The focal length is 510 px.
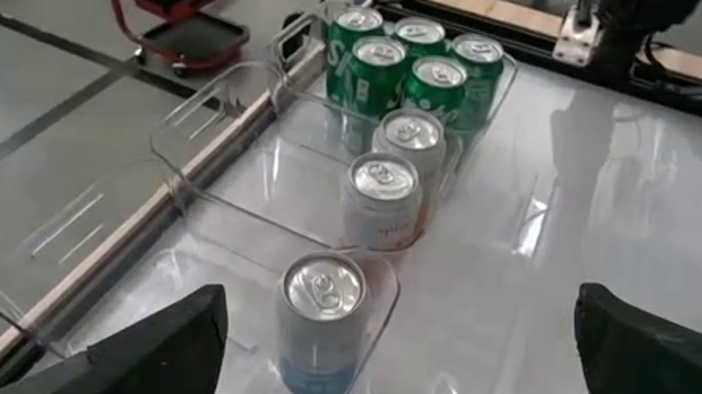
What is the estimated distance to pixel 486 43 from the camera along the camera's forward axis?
56.4cm

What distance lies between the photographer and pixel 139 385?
0.230 feet

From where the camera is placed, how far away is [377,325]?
1.514 ft

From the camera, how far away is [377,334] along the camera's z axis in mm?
448

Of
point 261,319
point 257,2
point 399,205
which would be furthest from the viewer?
point 257,2

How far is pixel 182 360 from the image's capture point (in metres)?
0.083

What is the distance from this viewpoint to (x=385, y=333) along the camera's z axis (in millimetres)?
457

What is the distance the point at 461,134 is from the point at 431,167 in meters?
0.096

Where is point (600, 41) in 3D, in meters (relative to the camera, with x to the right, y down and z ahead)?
(0.364, -0.227, 0.752)

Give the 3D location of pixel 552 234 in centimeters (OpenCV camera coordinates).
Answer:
(21.9, 4.1, 55.1)

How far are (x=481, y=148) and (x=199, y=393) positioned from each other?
0.589m

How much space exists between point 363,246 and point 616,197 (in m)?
0.351

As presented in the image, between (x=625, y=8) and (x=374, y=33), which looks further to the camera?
(x=625, y=8)

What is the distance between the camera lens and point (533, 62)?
2.584 ft

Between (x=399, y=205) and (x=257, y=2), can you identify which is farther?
(x=257, y=2)

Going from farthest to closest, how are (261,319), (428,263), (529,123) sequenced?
(529,123)
(428,263)
(261,319)

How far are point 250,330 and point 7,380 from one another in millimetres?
195

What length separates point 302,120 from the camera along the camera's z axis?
0.652 m

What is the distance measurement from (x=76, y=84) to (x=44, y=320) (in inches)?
78.93

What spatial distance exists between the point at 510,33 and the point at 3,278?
1.489 metres

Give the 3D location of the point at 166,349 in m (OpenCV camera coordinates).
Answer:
(-0.028, 0.024, 0.078)

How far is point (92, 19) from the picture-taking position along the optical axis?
2.485 meters

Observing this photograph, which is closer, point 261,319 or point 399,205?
point 399,205
